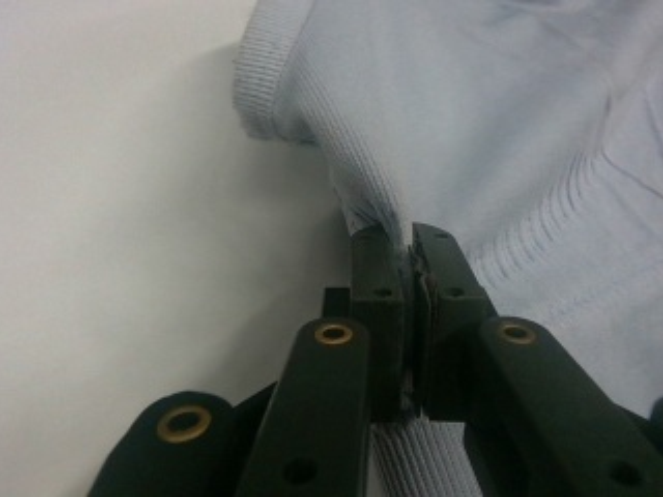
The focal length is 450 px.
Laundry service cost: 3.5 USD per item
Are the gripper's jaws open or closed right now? Closed on the fabric
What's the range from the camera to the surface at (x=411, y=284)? 97 mm
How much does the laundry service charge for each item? The laundry service charges 3.5 USD per item.
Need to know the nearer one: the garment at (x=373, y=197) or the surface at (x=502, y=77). the garment at (x=373, y=197)
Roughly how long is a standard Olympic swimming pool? An Olympic swimming pool is 50 metres long.
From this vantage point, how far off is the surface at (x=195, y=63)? 239 mm
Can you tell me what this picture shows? A black robotic gripper is pinching a pale blue-grey piece of fabric with ribbed edging, over a plain whitish surface.
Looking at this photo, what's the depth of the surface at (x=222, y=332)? 157 mm
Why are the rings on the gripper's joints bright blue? The rings on the gripper's joints are not blue; they are a brassy gold colour.
